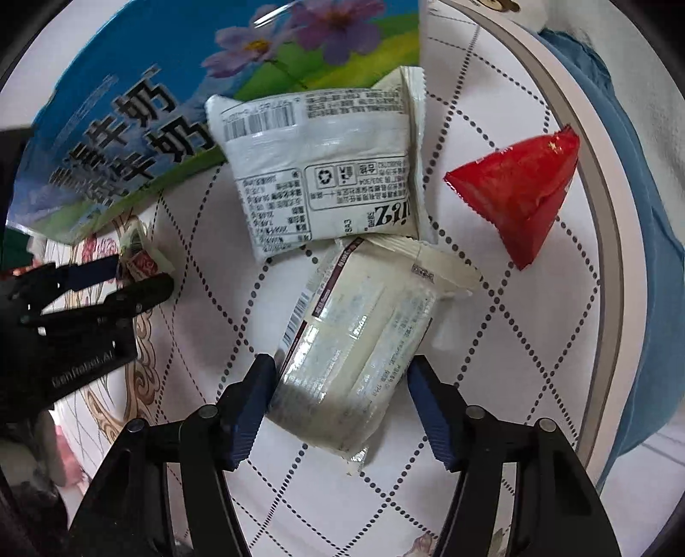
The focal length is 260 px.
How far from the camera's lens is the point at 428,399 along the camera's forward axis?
8.8cm

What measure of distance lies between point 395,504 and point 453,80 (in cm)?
27.3

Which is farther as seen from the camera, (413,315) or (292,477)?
(292,477)

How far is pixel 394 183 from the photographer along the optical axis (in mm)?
105

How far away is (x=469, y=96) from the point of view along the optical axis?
0.11m

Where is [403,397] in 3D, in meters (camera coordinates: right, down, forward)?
(0.033, 0.056, 0.128)

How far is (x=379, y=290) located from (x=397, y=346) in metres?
0.02

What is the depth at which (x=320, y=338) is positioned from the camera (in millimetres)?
107

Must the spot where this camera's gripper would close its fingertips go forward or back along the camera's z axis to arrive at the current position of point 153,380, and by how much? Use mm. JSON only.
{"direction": "forward", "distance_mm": 38}

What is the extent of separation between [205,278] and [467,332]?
15.4cm

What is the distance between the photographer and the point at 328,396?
10.5cm

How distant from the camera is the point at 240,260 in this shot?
0.15 metres

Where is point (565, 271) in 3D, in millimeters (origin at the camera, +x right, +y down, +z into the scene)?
(124, -11, 107)

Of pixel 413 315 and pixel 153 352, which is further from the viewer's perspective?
pixel 153 352

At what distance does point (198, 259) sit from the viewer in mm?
155

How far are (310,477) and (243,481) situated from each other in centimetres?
5.9

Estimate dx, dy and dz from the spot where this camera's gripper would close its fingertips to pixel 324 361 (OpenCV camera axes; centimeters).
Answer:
(-0.8, -0.7, -2.3)

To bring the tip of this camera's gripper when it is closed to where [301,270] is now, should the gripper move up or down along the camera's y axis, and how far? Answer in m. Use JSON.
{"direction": "up", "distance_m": 0.047}

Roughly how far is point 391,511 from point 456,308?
0.14 metres

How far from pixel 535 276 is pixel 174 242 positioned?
0.751 feet

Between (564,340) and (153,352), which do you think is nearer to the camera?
(564,340)

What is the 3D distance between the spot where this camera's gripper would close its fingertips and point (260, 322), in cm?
5.1

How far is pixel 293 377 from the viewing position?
10.8 centimetres

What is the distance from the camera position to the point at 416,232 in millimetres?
120

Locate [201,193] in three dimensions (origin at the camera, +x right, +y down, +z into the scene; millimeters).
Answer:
(-96, -67, 157)
